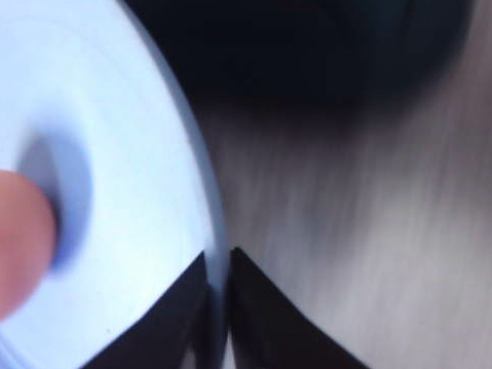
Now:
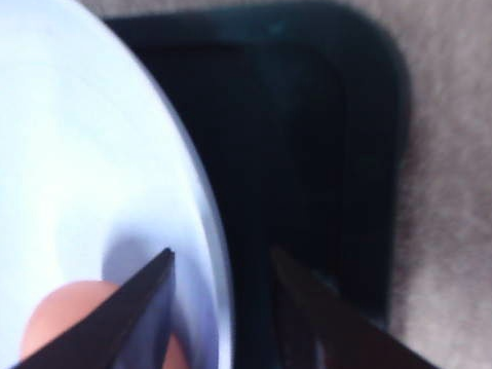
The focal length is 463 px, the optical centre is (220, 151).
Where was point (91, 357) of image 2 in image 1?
on the gripper
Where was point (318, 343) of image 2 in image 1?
on the gripper
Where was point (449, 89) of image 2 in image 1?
out of view
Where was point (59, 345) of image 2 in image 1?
on the gripper
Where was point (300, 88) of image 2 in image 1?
out of view
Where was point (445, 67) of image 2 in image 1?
out of view
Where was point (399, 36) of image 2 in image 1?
out of view
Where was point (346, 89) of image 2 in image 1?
out of view
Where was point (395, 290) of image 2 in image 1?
out of view
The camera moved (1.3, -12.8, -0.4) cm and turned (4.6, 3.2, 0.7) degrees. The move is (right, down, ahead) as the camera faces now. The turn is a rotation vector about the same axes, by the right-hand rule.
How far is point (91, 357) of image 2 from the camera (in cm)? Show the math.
In image 1: it moves with the camera, so can't triangulate
Estimated depth ≈ 7.2 cm
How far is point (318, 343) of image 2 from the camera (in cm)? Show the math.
In image 1: it moves with the camera, so can't triangulate
Estimated depth ≈ 8.0 cm
